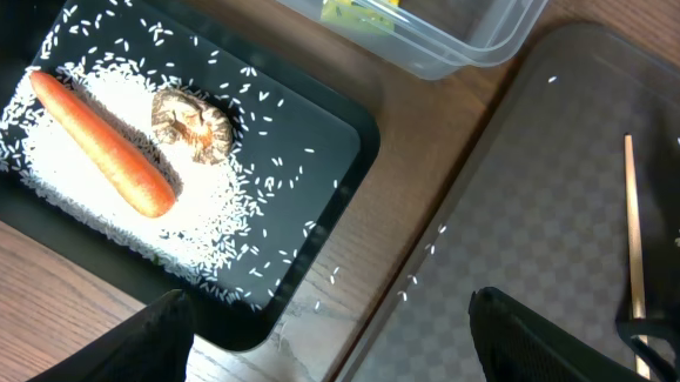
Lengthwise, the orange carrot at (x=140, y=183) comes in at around 0.139 meters.
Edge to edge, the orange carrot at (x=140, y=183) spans 0.024 meters.
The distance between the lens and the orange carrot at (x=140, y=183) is 0.261 meters.
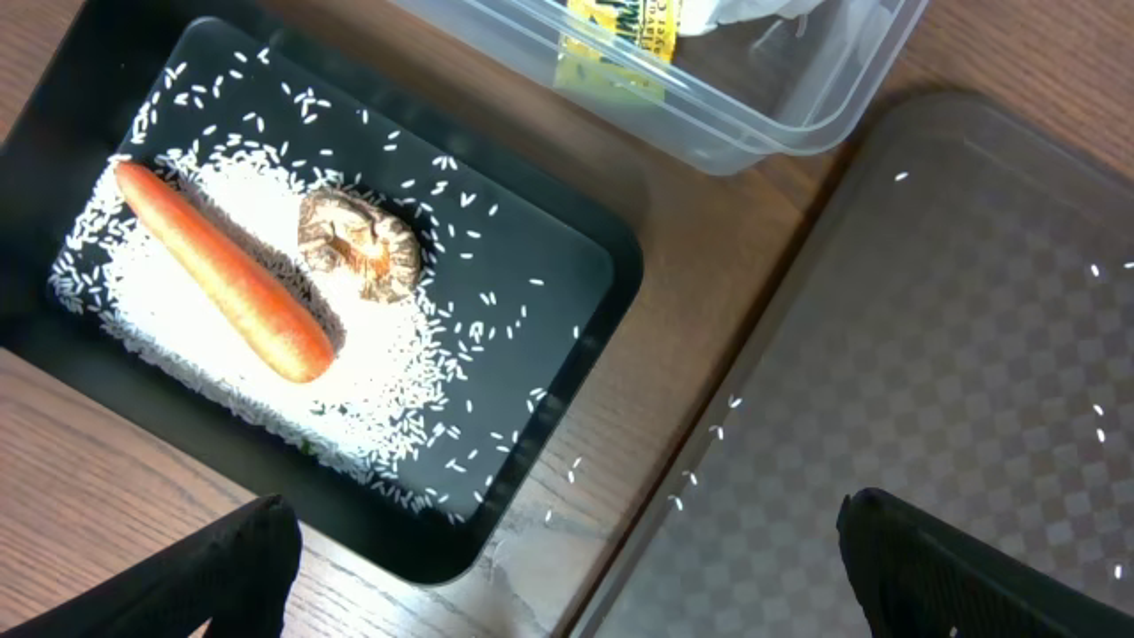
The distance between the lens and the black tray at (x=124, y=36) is 0.268 meters.
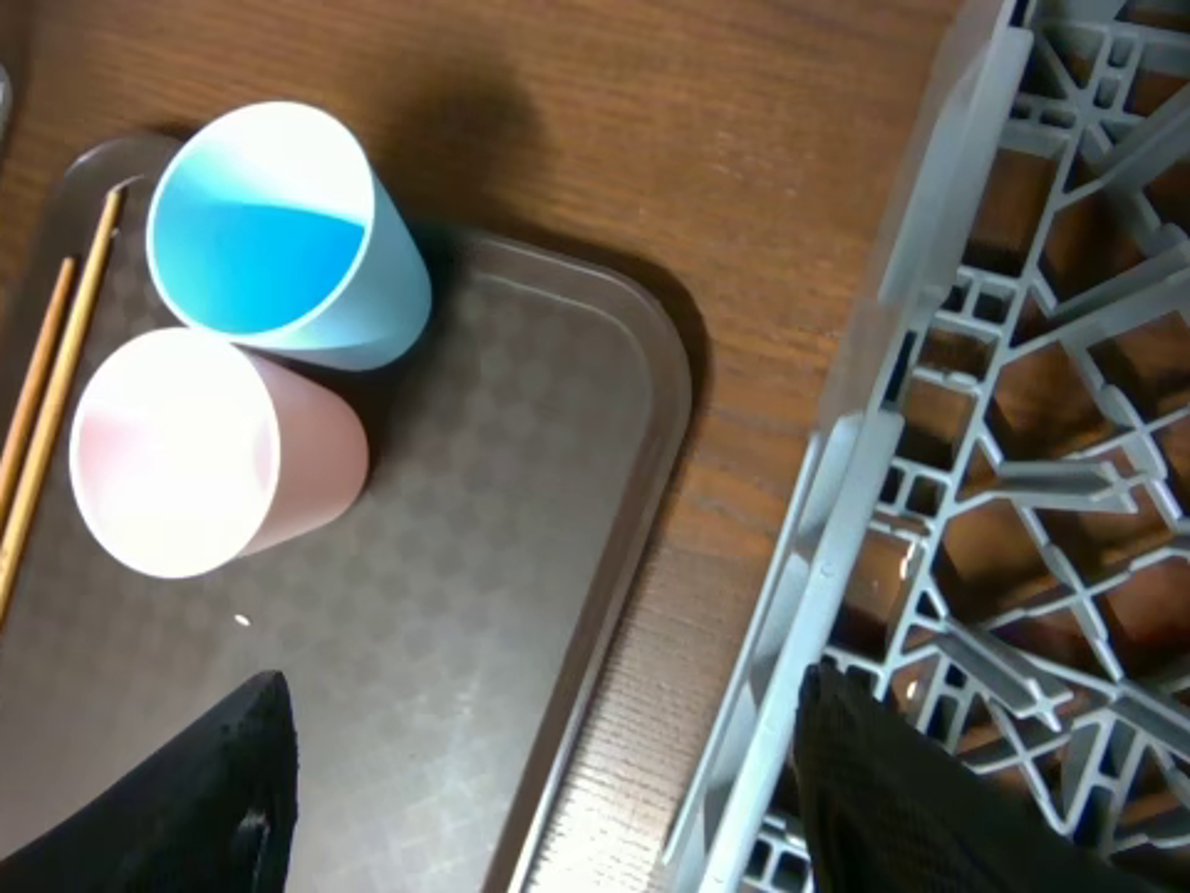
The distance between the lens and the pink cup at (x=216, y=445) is 0.255 meters.
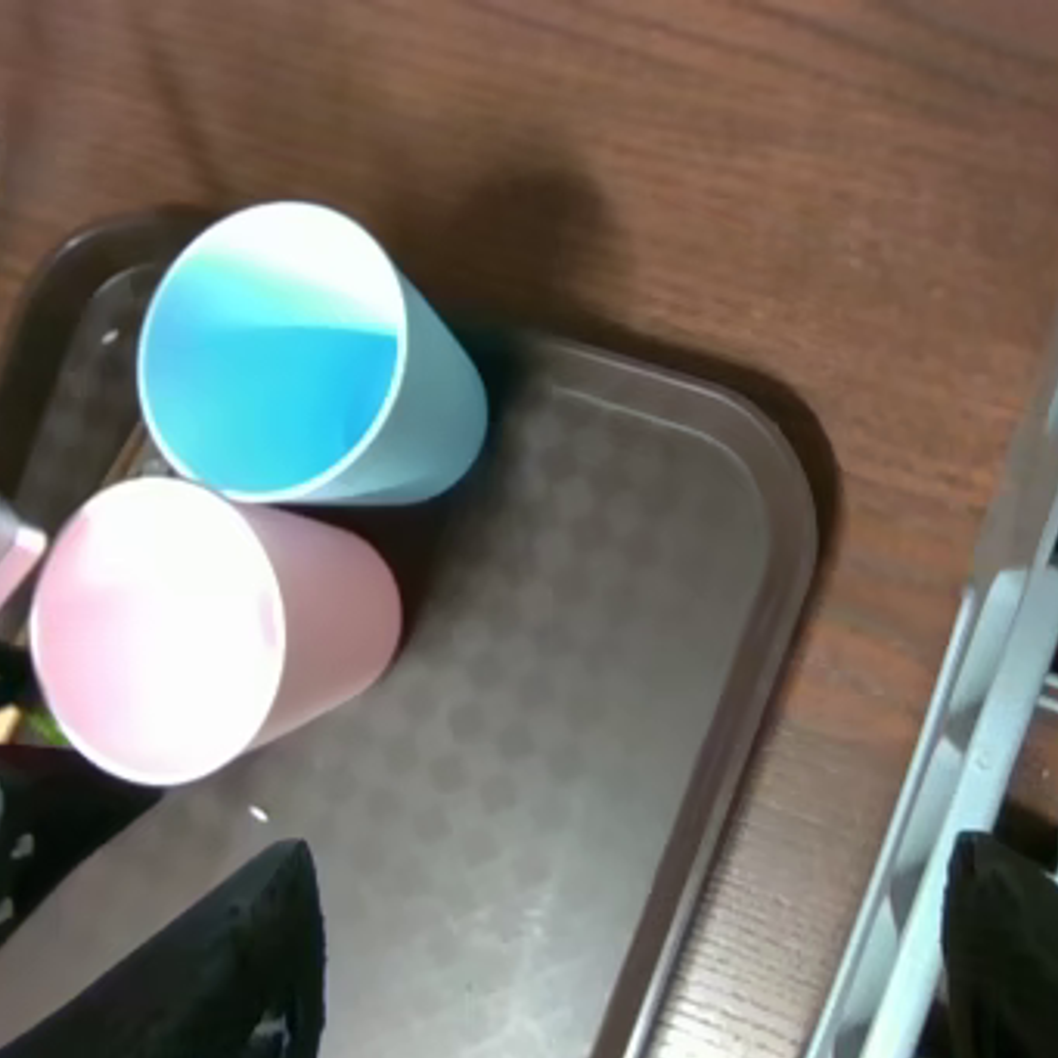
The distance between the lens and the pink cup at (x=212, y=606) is 0.265 meters.
